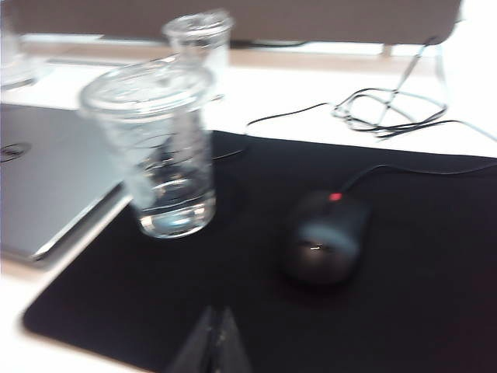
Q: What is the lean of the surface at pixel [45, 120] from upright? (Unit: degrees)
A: 90
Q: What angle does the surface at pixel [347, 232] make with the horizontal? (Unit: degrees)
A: 24
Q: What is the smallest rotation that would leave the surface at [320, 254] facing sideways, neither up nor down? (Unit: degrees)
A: 69
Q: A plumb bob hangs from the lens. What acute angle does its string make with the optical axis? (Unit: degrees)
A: 53
